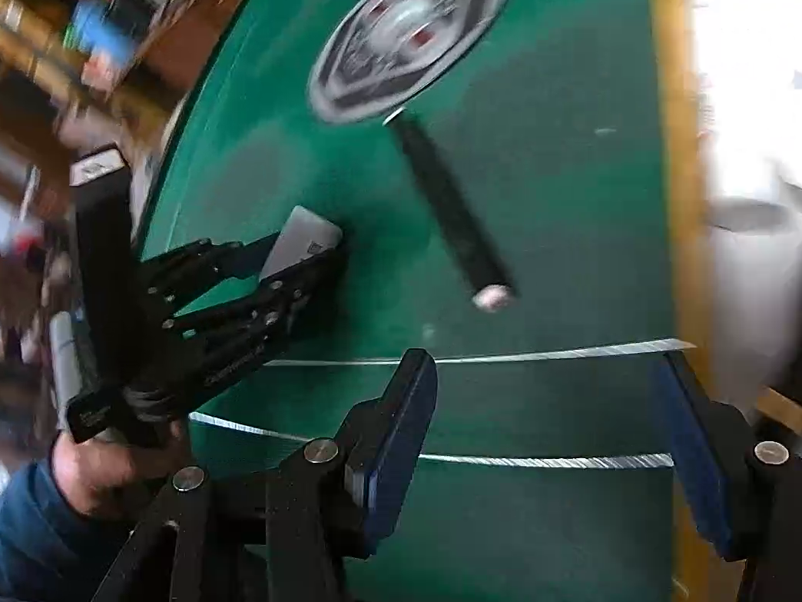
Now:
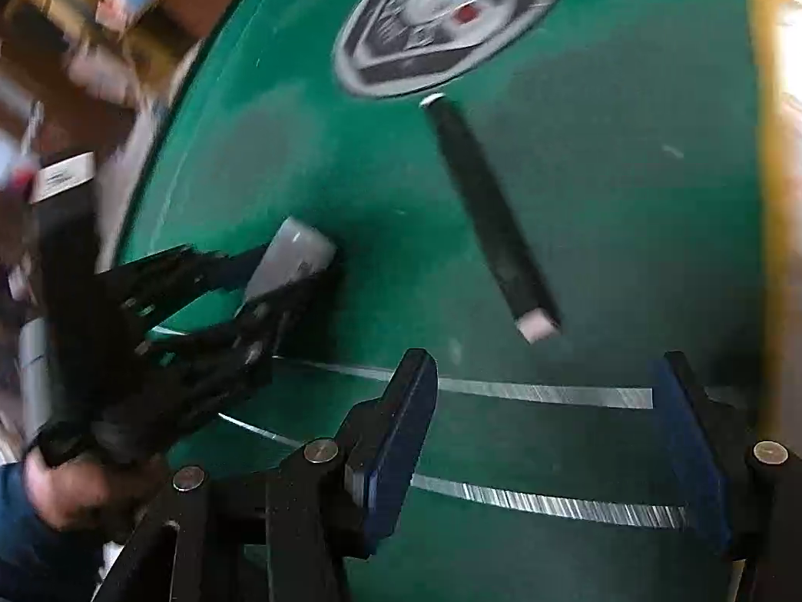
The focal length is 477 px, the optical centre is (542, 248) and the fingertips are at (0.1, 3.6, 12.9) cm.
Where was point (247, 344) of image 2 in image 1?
[264, 315]
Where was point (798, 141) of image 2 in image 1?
[702, 103]
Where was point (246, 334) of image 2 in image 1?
[262, 309]
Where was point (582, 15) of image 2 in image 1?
[523, 24]
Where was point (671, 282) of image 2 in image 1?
[611, 246]
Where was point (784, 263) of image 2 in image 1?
[700, 213]
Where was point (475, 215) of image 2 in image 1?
[438, 210]
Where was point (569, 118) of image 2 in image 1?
[514, 116]
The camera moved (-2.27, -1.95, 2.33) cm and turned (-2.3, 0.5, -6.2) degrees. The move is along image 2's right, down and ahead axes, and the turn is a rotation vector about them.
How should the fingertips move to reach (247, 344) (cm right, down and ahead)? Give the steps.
Same point in image 1: (264, 315)
Lens distortion: too large to triangulate
Depth: about 17.5 cm
Right of the camera: about -12.8 cm
Down from the camera: about 4.2 cm
From the fingertips = (right, down, depth) - fingertips = (-12.8, 4.2, 17.5) - (0.1, 3.6, 12.9) = (-12.9, 0.6, 4.6) cm
If I closed now, would that point be between the fingertips? no
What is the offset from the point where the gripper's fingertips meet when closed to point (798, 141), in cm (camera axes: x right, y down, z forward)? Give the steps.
Same point in image 1: (702, 103)
Lens distortion: too large to triangulate
Depth: about 14.9 cm
Right of the camera: about 9.1 cm
Down from the camera: about -3.8 cm
From the fingertips = (right, down, depth) - fingertips = (9.1, -3.8, 14.9) - (0.1, 3.6, 12.9) = (9.0, -7.4, 2.0) cm
If I closed now, would that point be between the fingertips? no
